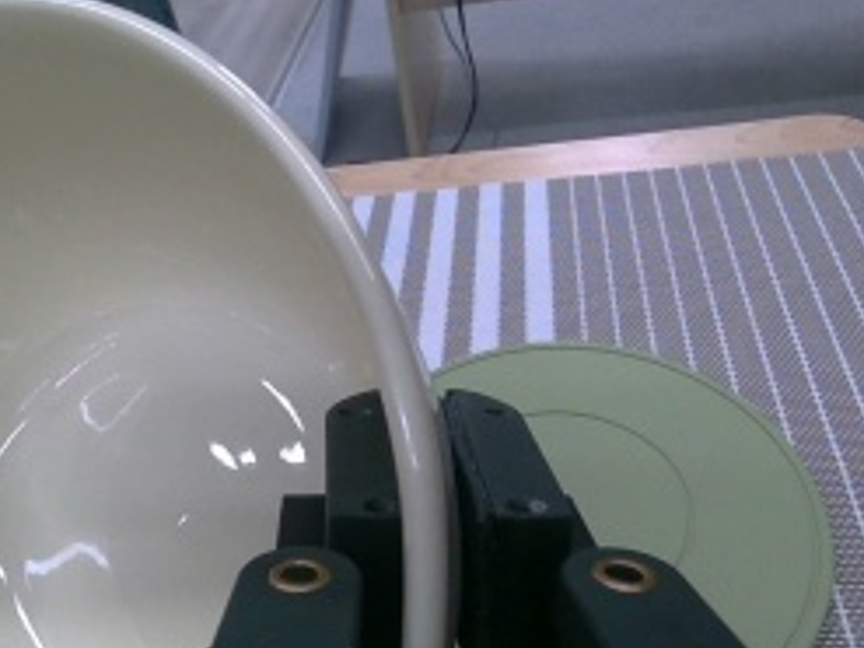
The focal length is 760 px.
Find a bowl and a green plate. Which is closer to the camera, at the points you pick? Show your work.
Bowl: at (8, 313), depth ≈ 16.7 cm
Green plate: at (680, 471), depth ≈ 25.1 cm
Compare the depths: 16.7 < 25.1
Closer: bowl
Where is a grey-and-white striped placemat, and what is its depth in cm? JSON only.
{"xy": [760, 267], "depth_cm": 31.6}
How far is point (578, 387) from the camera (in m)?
0.28
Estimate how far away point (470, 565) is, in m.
0.08
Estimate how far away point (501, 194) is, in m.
0.39
